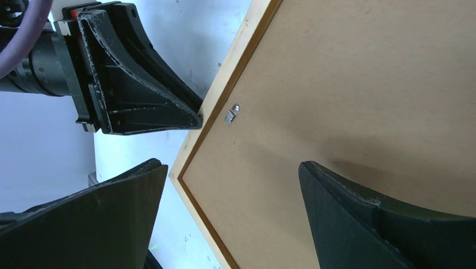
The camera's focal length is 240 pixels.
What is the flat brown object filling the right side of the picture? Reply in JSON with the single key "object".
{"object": "framed brown board"}
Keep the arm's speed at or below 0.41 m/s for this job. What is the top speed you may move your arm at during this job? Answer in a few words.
0.41 m/s
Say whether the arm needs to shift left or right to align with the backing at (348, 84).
Right.
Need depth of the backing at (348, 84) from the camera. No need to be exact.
15 centimeters.
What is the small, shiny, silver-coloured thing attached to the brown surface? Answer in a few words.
A small metal clip or tab
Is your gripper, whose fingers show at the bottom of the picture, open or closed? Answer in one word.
Open
